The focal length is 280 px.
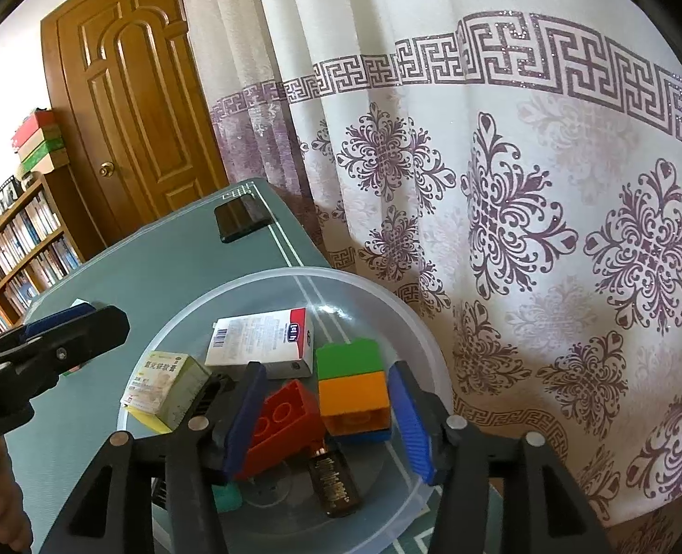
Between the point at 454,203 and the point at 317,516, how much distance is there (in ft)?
0.933

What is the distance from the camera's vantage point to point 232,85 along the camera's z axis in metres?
0.474

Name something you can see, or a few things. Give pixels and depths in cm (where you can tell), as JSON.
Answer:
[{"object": "yellow box", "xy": [164, 389], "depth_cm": 14.3}, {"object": "black phone", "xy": [240, 218], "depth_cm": 41.8}, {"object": "red brick", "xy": [281, 428], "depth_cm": 12.5}, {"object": "brown bottle", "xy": [334, 481], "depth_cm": 11.7}, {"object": "clear round plastic bowl", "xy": [378, 299]}, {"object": "white box", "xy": [263, 343], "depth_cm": 18.8}]

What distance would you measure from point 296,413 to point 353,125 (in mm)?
340

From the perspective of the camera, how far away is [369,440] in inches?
5.37

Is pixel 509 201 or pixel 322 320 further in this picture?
pixel 322 320

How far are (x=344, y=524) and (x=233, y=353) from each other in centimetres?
13.4

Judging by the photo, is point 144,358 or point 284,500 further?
point 144,358

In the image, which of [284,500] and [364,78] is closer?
[284,500]

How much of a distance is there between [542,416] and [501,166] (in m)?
0.331

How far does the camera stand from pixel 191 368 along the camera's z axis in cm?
16.1

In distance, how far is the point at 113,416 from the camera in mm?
177

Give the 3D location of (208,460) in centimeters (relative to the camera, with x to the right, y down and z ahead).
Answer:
(-3.5, 4.8, 5.8)

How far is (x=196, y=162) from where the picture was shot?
1.133 m

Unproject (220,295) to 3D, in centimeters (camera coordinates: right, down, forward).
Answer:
(-10.4, 1.5, 22.8)

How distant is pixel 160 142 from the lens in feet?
3.298

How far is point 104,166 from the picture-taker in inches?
35.57

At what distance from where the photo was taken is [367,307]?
21.0cm
